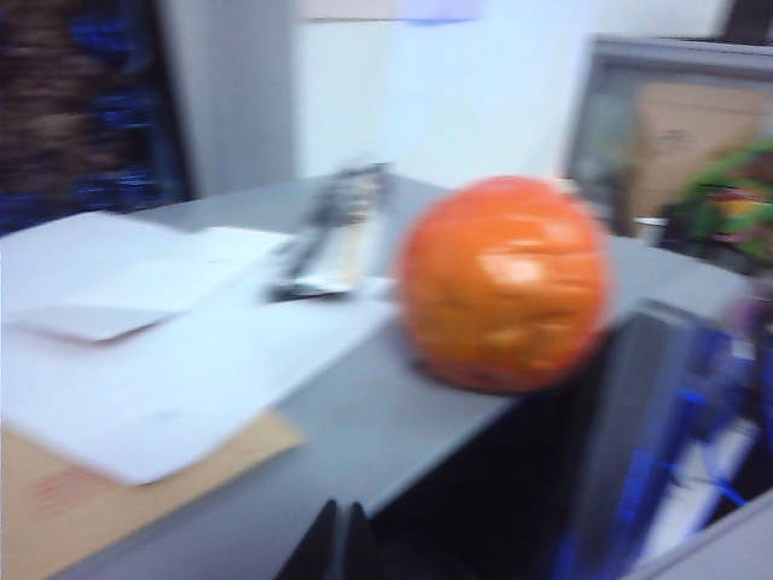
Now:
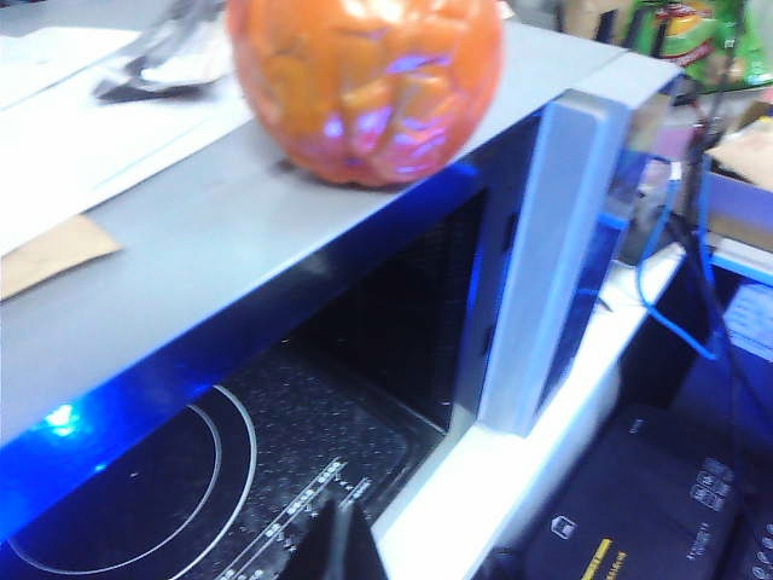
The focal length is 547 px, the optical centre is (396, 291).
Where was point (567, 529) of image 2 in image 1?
out of view
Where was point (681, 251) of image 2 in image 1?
[748, 425]
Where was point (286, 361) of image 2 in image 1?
hidden
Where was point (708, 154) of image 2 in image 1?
[768, 330]
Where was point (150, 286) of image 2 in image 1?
[330, 479]
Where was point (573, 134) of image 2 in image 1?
[651, 336]
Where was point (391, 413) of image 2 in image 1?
out of view
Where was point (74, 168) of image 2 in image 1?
[257, 364]
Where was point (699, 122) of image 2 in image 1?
[761, 295]
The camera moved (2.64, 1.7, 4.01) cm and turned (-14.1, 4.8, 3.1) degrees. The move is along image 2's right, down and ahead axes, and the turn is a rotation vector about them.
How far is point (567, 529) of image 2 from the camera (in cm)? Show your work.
In image 1: out of view, so can't triangulate
Depth by eye ≈ 60.7 cm
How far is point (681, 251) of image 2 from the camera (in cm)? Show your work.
In image 1: (748, 425)
Lens distortion: small
Corrected for the turn = (748, 425) rotated by (14.1, -4.8, -3.1) degrees = (682, 268)
Parallax in y = 268 - 251 = 17 px
Pixels from centre = 268 - 291 = -23 px
Depth = (focal length * move down - pixels from centre * move ahead) / parallax = (547 * 1.7 - (-23) * 4.01) / 17 = (929.9 - (-92.23)) / 17 = 1022.13 / 17 = 60.1 cm
